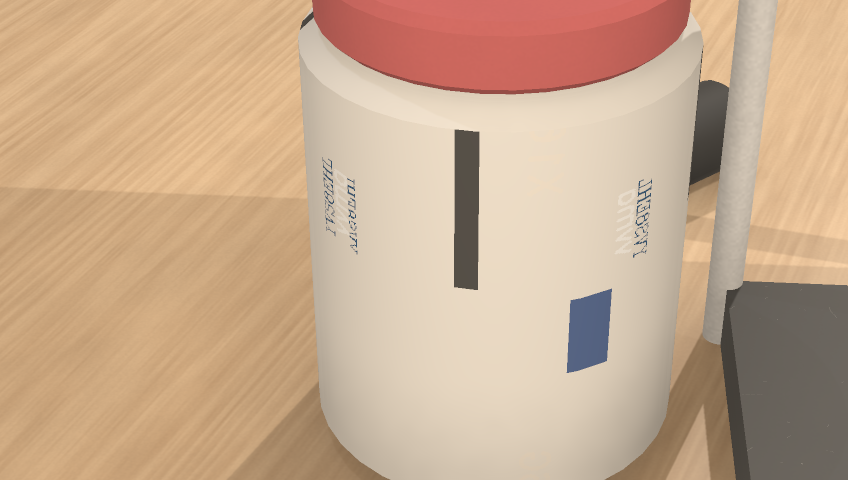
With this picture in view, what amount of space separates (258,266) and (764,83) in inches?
5.86

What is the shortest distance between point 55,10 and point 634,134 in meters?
0.325

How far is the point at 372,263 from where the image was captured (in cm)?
31.9

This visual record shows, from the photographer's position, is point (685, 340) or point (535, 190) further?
point (685, 340)

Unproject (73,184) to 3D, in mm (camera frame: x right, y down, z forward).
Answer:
(-104, -17, 467)

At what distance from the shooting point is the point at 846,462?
336 mm

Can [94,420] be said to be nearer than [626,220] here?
No

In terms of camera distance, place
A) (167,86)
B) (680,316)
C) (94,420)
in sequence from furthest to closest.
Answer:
(167,86) > (680,316) > (94,420)

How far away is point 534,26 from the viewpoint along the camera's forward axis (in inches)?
11.19

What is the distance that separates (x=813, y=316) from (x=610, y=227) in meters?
0.093

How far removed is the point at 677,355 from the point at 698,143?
77 millimetres

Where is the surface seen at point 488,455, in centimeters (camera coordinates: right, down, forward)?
(1.4, 4.6, 33.5)

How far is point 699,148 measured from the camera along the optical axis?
1.464ft

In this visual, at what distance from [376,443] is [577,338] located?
0.055 m

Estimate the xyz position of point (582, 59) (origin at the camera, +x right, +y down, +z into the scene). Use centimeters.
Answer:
(2.9, -3.3, 28.9)

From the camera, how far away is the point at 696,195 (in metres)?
0.458

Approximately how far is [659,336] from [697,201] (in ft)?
0.402

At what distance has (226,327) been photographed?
407 mm

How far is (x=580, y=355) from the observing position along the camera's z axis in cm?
32.4

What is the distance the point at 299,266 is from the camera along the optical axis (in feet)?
1.409

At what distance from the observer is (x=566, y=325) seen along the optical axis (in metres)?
0.318

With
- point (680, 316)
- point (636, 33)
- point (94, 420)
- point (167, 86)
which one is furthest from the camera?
point (167, 86)
